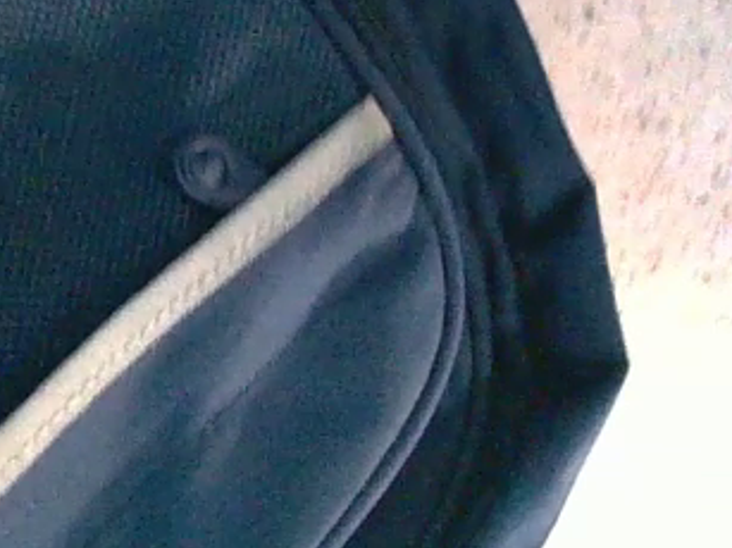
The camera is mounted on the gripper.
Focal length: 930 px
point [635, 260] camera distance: 0.290 m
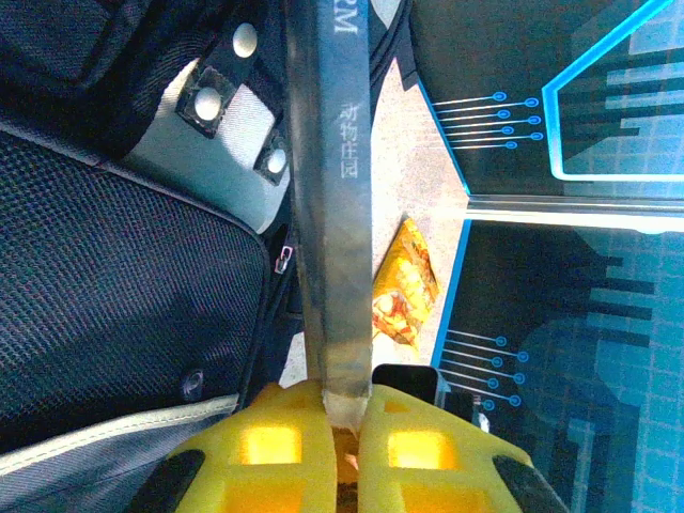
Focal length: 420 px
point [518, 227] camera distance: 0.782 m
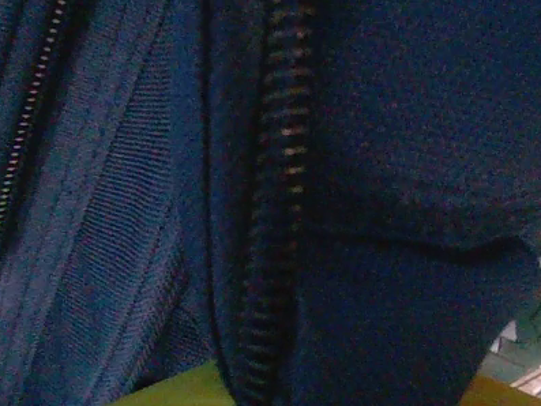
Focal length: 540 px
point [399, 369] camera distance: 0.057 m
